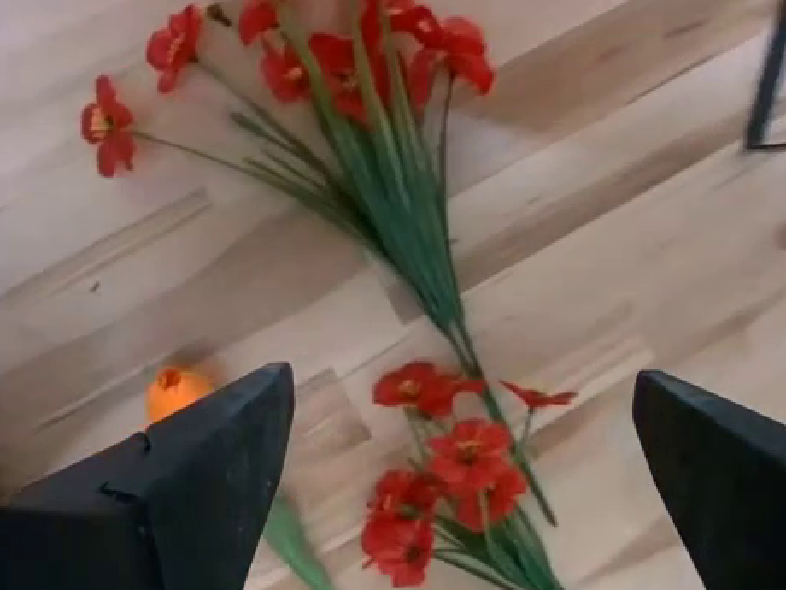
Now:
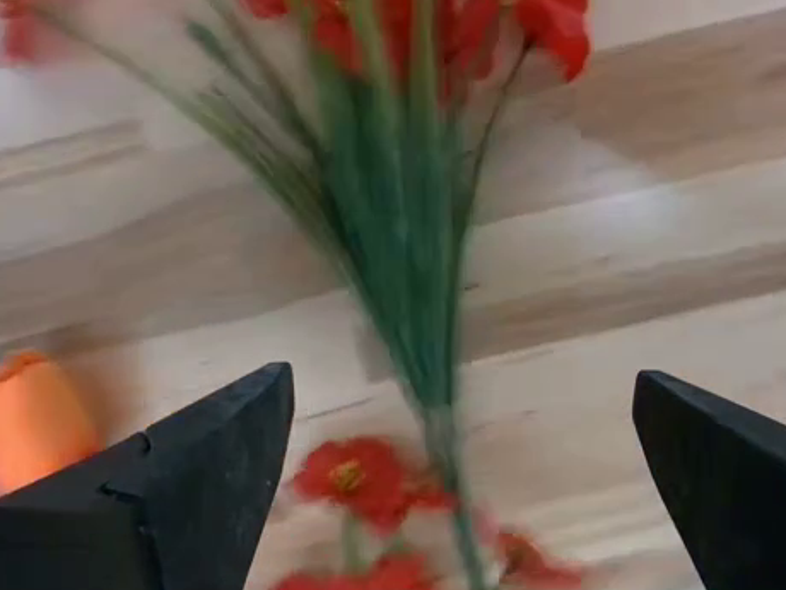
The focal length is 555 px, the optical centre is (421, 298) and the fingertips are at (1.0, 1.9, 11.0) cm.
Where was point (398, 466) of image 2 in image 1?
[439, 373]
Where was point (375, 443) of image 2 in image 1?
[419, 364]
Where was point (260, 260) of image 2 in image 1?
[313, 259]
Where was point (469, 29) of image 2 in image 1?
[416, 79]
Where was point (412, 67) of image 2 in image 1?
[395, 110]
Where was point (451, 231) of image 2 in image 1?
[439, 206]
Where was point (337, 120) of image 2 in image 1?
[354, 155]
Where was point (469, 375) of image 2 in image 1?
[469, 298]
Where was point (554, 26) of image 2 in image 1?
[469, 66]
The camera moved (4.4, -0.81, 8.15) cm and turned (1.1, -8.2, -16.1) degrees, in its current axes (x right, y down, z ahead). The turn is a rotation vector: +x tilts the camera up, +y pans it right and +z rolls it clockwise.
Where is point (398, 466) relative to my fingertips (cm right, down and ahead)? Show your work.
Same point in image 1: (439, 373)
Lens distortion: small
Corrected for the turn = (439, 373) rotated by (-1.1, 8.2, 16.1) degrees = (495, 398)
Shift in x = 495 − 398 = 97 px
Pixels from centre = 495 − 421 = 74 px
Depth = (focal length × move right − pixels from centre × move ahead) / shift = (555 × 4.4 − 74 × 8.15) / 97 = (2442 − 603.1) / 97 = 1838.9 / 97 = 19.0 cm
Right of the camera = (x − centre x) × depth / focal length = (398 − 421) × 19.0 / 555 = -0.8 cm
Down from the camera = (y − centre y) × depth / focal length = (466 − 298) × 19.0 / 555 = 5.8 cm
Offset = (right, down, depth) − fingertips = (-0.8, 5.8, 19.0) − (1.0, 1.9, 11.0) = (-1.8, 3.9, 8.0) cm
Is that point where the fingertips would close? no
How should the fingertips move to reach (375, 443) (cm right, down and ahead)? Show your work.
Same point in image 1: (419, 364)
Lens distortion: small
Corrected for the turn = (419, 364) rotated by (-1.1, 8.2, 16.1) degrees = (478, 383)
Shift in x = 478 − 375 = 103 px
Pixels from centre = 478 − 421 = 57 px
Depth = (focal length × move right − pixels from centre × move ahead) / shift = (555 × 4.4 − 57 × 8.15) / 103 = (2442 − 464.55) / 103 = 1977.45 / 103 = 19.2 cm
Right of the camera = (x − centre x) × depth / focal length = (375 − 421) × 19.2 / 555 = -1.6 cm
Down from the camera = (y − centre y) × depth / focal length = (443 − 298) × 19.2 / 555 = 5.0 cm
Offset = (right, down, depth) − fingertips = (-1.6, 5.0, 19.2) − (1.0, 1.9, 11.0) = (-2.6, 3.1, 8.2) cm
Is that point where the fingertips would close? no
